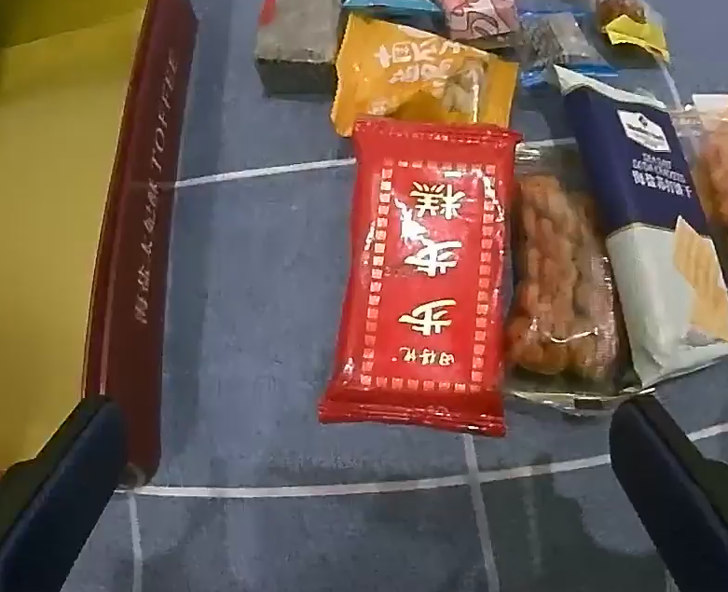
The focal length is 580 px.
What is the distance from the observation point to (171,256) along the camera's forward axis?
219 millimetres

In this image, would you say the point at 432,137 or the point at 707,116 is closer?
the point at 432,137

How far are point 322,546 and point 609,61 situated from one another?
0.235 meters

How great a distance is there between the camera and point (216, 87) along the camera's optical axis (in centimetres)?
24.4

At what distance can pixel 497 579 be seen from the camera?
17.2 centimetres

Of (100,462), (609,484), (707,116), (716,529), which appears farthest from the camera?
(707,116)

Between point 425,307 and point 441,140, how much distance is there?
60 millimetres

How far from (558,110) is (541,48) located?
0.090ft

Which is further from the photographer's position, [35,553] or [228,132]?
[228,132]

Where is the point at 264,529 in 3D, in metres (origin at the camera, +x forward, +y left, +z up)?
(0.184, 0.034, -0.081)

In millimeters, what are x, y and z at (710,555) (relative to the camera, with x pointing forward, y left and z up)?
(67, -50, -40)

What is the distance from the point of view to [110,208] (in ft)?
0.565

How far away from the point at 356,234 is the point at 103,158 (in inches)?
5.14

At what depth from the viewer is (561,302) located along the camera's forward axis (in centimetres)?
17.9

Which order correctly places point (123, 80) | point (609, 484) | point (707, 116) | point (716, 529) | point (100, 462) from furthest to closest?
point (123, 80) → point (707, 116) → point (609, 484) → point (100, 462) → point (716, 529)

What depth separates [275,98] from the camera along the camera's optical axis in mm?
239

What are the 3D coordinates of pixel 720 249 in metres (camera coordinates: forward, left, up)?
(0.201, -0.144, 0.015)

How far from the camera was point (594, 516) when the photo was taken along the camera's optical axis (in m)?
0.176

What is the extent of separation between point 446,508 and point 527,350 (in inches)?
2.33

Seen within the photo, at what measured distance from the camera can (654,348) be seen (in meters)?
0.162

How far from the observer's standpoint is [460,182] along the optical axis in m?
0.192

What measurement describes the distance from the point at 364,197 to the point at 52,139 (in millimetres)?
165

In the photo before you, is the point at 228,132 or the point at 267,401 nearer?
the point at 267,401
